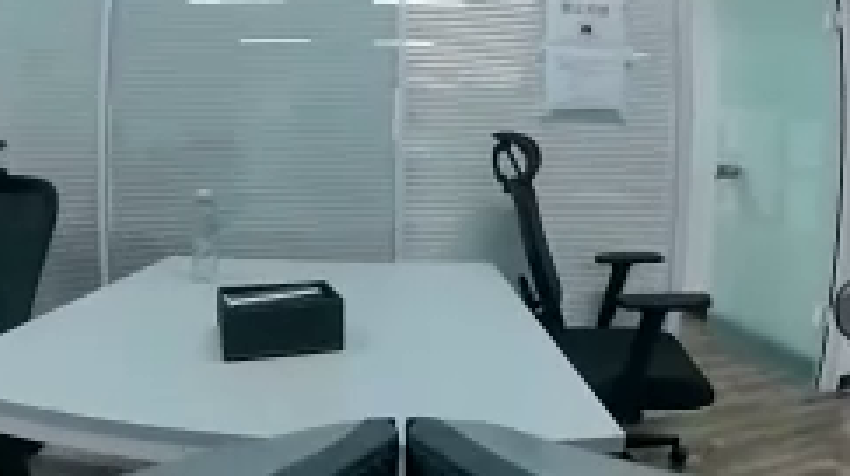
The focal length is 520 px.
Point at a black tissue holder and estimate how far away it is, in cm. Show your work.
Position in the image: (285, 320)
Edge pixels: (218, 323), (344, 317)
Size in pixels = √((344 - 218)² + (323 - 317)²) = 126 px
Physical size ≈ 20.4 cm
Distance from the camera = focal length · physical size / size in pixels = 520 · 20.4 / 126 = 84.2 cm
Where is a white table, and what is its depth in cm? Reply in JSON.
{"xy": [159, 362], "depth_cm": 77.0}
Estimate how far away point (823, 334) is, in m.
2.009
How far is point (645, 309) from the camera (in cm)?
125.3
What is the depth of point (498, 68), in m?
1.862
